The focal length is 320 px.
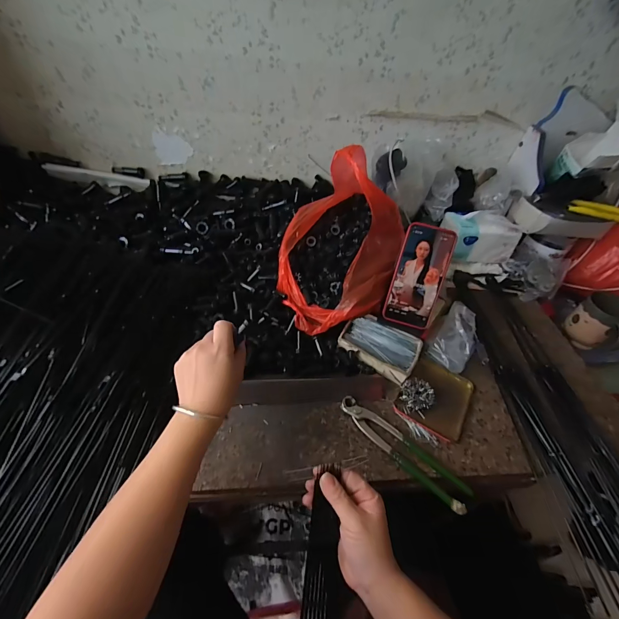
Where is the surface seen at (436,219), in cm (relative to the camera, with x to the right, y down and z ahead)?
(29.4, -20.9, 73.3)

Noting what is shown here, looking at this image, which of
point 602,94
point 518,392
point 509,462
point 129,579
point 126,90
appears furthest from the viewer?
point 602,94

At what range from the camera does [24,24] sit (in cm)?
53.9

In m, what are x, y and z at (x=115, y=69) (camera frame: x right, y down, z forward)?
(-0.366, -0.453, 0.598)

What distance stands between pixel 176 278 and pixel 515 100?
812 mm

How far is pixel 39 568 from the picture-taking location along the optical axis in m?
0.316

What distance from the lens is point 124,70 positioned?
0.601 metres

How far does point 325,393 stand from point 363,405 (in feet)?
0.208

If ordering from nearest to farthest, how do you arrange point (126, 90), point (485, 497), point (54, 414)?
point (54, 414), point (126, 90), point (485, 497)

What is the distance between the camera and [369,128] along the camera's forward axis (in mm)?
718

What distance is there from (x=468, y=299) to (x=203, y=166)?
26.26 inches

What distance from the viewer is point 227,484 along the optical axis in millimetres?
404

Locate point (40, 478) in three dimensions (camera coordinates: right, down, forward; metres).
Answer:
(-0.301, 0.188, 0.353)

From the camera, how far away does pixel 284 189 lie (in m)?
0.750

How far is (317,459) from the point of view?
1.424ft

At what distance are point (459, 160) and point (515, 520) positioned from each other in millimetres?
1157

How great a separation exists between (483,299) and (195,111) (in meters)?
0.724

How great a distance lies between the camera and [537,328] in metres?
0.655

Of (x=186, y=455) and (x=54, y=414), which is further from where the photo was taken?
(x=54, y=414)

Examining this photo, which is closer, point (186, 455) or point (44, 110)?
point (186, 455)

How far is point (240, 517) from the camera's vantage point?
1026mm

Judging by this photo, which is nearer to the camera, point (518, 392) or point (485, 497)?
point (518, 392)

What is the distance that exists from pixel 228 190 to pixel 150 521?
689 millimetres
